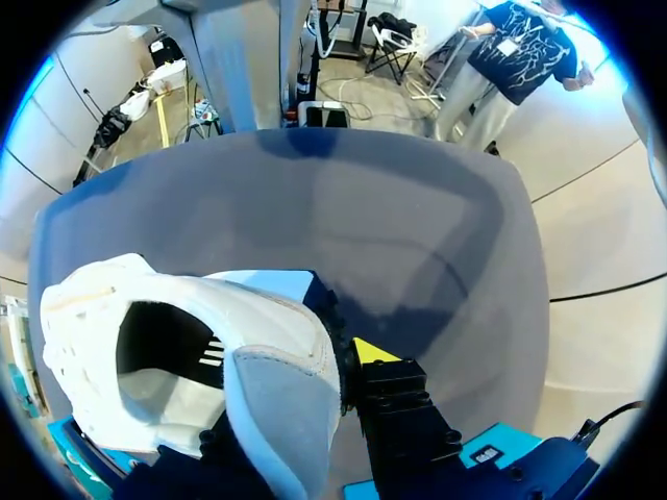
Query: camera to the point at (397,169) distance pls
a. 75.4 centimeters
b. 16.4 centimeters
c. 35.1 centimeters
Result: c.
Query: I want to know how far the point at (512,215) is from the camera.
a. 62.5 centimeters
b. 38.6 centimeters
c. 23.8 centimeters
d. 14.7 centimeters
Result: b.
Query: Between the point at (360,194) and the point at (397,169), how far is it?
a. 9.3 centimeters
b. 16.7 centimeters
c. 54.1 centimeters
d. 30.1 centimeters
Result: a.
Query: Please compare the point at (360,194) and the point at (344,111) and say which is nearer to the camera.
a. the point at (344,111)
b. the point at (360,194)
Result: b.
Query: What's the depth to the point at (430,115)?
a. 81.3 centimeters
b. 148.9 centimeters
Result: b.
